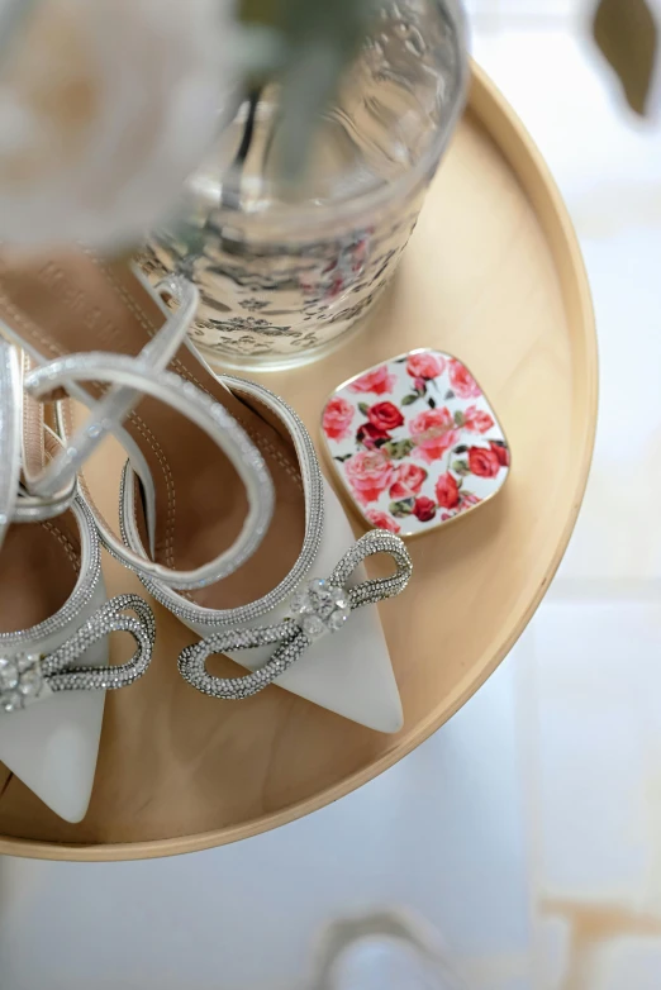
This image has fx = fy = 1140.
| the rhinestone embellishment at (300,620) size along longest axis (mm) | 83 |
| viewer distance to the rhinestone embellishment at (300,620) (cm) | 37.4 |
